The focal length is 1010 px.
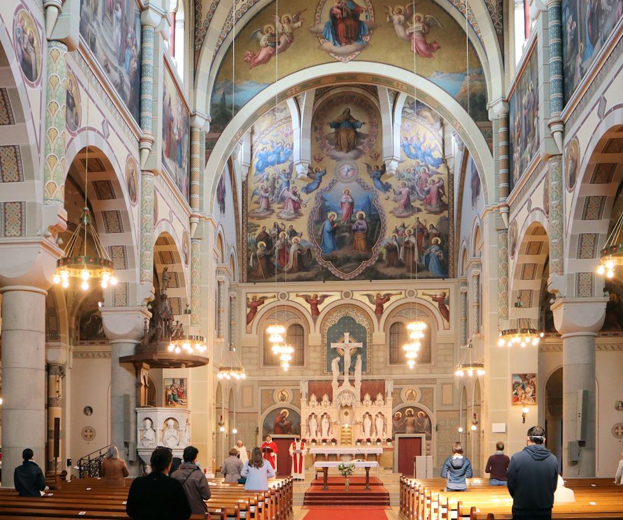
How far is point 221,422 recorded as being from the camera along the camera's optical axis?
34922 millimetres

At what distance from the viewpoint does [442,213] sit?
40.8 meters

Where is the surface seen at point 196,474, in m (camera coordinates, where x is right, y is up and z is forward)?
(-1.18, -2.21, 10.46)

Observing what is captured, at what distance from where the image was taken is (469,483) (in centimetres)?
2164

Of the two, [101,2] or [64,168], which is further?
[101,2]

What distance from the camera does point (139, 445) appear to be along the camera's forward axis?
68.8ft

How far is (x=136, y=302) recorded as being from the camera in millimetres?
20572

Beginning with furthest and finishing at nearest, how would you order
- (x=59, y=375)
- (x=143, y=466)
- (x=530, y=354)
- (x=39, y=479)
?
1. (x=59, y=375)
2. (x=530, y=354)
3. (x=143, y=466)
4. (x=39, y=479)

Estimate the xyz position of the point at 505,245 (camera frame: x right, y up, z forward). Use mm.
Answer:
(5205, 378, 26897)

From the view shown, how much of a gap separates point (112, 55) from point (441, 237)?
24.2 meters

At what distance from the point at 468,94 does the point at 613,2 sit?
42.5 feet

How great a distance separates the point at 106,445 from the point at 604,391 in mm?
15659

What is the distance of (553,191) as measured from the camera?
19840mm

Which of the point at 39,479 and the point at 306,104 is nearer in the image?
the point at 39,479

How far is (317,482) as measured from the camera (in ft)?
97.2

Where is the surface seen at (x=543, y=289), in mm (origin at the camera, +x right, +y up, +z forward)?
(6823, -861, 29578)

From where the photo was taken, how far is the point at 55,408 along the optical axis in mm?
31456

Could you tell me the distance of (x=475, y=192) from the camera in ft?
112

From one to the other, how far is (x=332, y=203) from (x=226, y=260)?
6208 millimetres

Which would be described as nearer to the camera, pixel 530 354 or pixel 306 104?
pixel 530 354

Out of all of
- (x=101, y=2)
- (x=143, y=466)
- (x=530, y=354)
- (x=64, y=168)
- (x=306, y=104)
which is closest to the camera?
(x=64, y=168)

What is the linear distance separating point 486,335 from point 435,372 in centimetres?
1288

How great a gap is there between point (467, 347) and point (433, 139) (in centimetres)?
996
